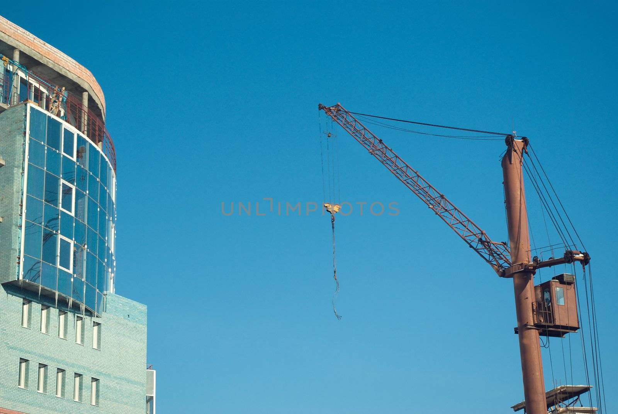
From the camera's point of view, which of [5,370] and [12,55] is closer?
[5,370]

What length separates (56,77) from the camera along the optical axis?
258ft

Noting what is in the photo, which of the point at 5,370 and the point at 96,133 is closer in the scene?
the point at 5,370

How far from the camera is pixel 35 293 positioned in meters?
66.2

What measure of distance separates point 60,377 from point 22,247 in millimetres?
9642

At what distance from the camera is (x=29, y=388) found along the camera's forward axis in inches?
2499

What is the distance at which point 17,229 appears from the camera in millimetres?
65625

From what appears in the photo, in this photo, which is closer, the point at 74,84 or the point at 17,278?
the point at 17,278

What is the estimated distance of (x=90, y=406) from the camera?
2712 inches

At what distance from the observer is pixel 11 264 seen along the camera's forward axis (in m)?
64.2

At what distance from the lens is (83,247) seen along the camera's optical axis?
71.4 m

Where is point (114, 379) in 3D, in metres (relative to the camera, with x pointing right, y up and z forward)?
(-14.82, -13.16, 71.94)

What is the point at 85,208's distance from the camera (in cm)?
7269

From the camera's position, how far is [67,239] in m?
69.6

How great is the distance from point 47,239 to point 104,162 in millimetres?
11684

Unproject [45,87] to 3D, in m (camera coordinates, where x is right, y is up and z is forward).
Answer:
(-21.09, 9.52, 75.50)

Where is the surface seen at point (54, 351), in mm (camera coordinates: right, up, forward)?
(-17932, -10196, 66438)

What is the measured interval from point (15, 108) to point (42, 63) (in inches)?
322

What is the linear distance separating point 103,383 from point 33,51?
2685 centimetres

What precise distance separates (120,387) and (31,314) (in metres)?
10.6

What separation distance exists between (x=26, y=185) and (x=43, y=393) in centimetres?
1467
